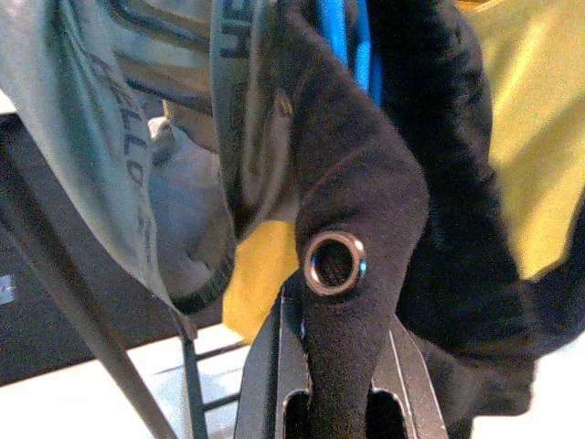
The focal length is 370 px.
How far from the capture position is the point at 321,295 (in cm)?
6.3

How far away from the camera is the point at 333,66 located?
0.234 feet

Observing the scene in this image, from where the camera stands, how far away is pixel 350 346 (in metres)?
0.062

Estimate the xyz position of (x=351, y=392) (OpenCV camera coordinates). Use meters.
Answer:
(0.010, 0.029, 0.061)

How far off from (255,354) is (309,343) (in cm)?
1.2

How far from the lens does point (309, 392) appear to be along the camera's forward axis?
0.063 meters

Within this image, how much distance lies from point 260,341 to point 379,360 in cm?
2.3

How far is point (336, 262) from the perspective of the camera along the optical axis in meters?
0.063

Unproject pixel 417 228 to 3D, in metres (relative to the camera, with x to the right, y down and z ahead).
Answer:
(0.022, 0.002, 0.065)

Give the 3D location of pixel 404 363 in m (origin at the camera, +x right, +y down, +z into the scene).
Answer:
(0.021, 0.027, 0.067)

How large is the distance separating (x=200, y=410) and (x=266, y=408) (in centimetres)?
64.6

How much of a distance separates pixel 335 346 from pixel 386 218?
0.94 inches

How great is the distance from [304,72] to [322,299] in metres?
0.046

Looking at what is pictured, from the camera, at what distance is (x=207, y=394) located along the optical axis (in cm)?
71.0

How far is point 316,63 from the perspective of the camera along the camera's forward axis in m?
0.073

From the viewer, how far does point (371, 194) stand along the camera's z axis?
6.4 centimetres

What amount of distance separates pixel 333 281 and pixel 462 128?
7.7cm

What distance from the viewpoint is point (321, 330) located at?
6.5 centimetres
